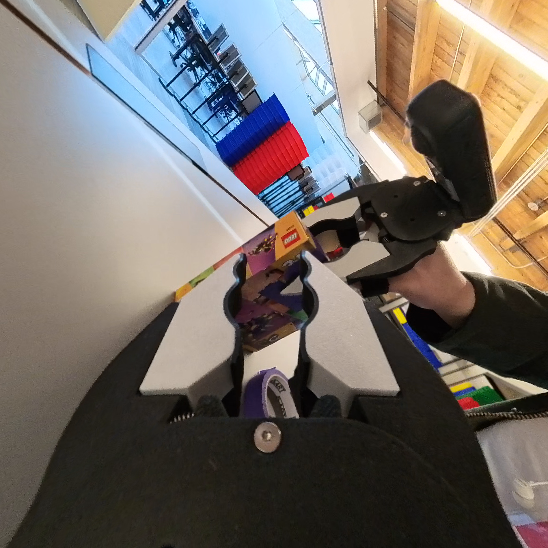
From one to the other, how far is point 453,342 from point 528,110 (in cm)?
364.4

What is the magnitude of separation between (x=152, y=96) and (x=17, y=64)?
323 millimetres

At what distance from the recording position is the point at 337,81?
4410 millimetres

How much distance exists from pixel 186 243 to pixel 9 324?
0.683ft

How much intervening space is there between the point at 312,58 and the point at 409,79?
182.6 centimetres

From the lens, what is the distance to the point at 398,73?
436.7 centimetres

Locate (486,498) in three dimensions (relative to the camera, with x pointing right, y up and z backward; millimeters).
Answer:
(41, -43, -44)

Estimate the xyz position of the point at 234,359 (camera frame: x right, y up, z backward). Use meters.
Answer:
(-0.012, -0.026, -0.071)

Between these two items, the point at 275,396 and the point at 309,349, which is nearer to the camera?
the point at 309,349

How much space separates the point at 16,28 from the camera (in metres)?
0.255

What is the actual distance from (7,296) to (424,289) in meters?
0.316

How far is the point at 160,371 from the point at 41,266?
15.7cm

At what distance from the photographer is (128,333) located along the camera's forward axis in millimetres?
187

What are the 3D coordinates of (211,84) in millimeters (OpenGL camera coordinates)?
(-1060, 3213, -3960)

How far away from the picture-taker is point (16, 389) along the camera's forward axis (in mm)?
120

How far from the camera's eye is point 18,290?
141 mm

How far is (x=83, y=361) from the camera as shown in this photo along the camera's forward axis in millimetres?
151

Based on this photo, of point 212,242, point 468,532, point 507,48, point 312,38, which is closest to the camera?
point 468,532

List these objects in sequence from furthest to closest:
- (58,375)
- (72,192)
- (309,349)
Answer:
(72,192) → (58,375) → (309,349)

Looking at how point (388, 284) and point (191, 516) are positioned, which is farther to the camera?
point (388, 284)

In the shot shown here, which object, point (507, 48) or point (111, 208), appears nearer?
point (111, 208)

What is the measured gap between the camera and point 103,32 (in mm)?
2279

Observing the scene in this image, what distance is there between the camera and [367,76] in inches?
179.75
